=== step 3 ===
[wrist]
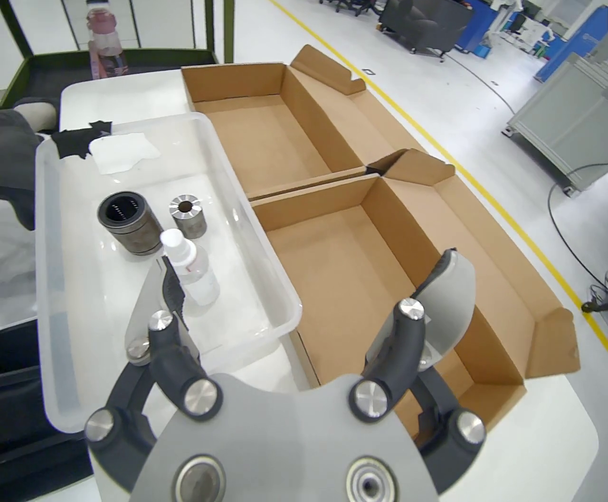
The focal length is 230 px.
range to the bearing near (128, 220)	24.3 centimeters
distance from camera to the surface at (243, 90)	47.5 centimeters
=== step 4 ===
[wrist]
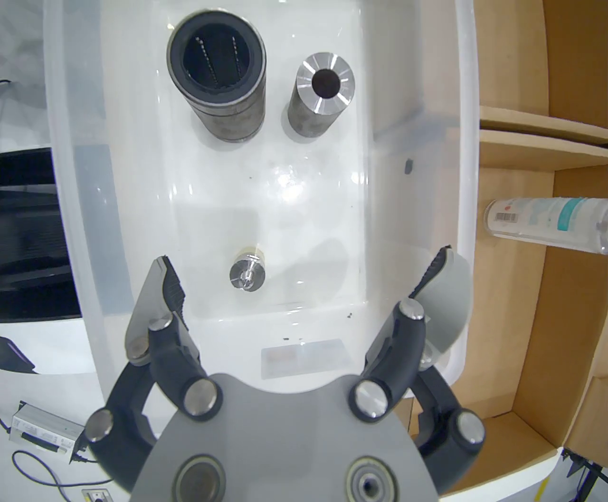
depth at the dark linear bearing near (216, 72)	15.3 centimeters
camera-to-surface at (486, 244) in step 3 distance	42.1 centimeters
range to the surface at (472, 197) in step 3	45.4 centimeters
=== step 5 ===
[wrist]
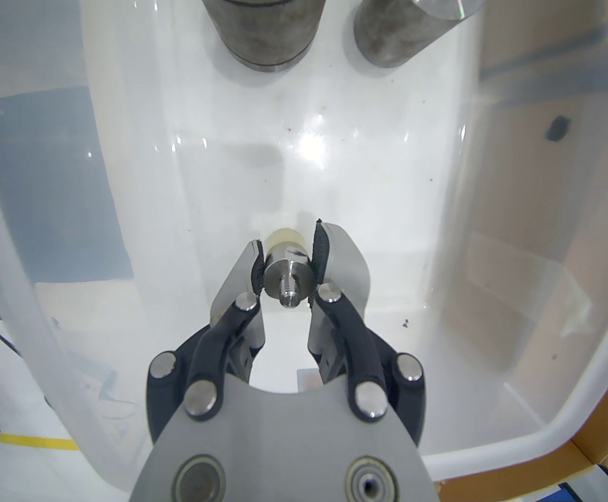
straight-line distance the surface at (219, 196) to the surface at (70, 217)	9.8 centimeters
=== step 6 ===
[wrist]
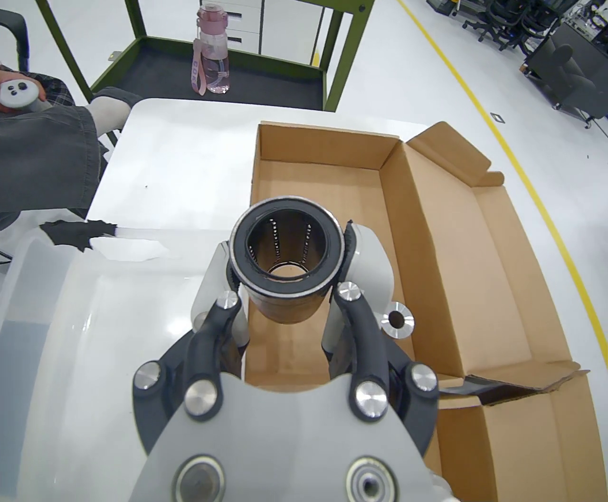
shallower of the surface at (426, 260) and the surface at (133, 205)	the surface at (426, 260)
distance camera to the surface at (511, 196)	132.6 centimeters
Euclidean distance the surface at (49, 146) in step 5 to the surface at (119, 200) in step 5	5.0 centimeters
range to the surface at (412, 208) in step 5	14.7 centimeters
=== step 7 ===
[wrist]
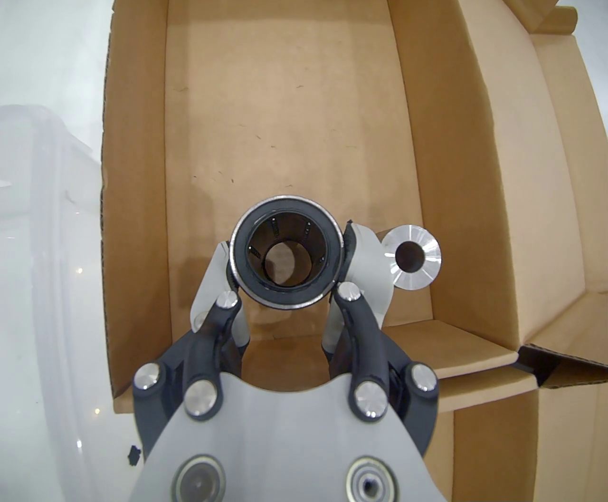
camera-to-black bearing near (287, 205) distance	11.1 centimeters
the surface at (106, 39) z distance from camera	17.8 centimeters
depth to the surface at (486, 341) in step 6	24.0 centimeters
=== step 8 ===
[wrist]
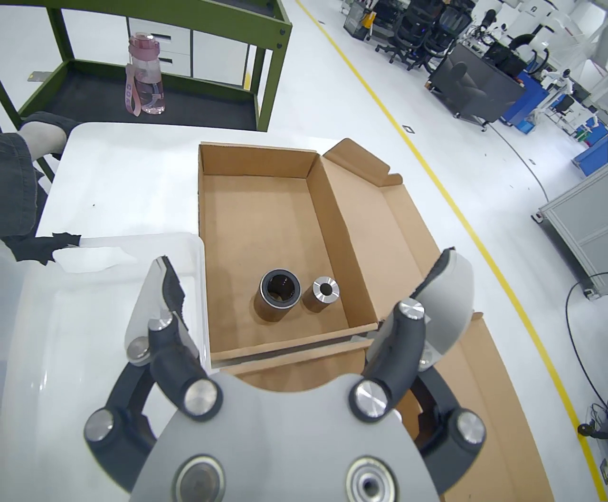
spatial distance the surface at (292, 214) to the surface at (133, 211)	25.6 centimeters
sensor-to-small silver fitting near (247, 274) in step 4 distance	15.2 centimeters
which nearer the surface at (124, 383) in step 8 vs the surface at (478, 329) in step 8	the surface at (124, 383) in step 8
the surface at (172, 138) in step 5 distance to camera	12.6 centimeters
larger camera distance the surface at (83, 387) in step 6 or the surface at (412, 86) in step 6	the surface at (412, 86) in step 6
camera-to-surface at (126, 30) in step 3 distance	128.8 centimeters
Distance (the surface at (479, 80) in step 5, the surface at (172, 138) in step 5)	17.6 centimeters
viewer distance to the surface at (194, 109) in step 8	78.6 centimeters
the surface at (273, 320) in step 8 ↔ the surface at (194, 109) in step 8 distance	81.8 centimeters
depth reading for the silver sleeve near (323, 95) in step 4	15.2 centimeters
